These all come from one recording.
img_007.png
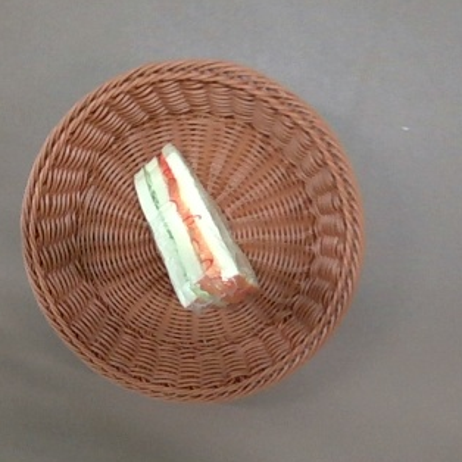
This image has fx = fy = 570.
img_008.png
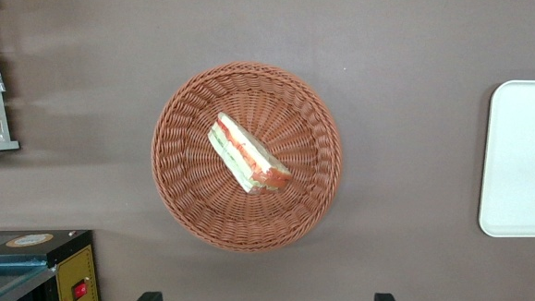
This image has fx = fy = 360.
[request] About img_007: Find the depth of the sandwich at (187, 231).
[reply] Roughly 44.6 cm.
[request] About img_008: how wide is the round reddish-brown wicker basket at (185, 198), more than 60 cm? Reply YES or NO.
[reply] NO
